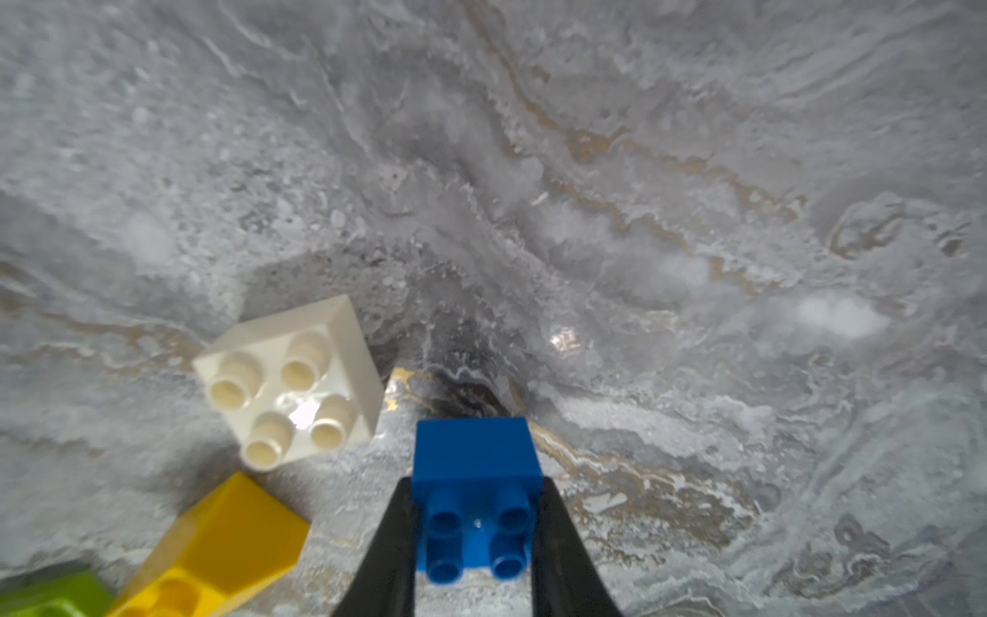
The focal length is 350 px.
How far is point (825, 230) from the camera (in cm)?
9.9
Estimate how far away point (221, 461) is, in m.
0.110
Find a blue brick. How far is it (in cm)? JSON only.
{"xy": [478, 476], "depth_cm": 8.1}
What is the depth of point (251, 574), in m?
0.098
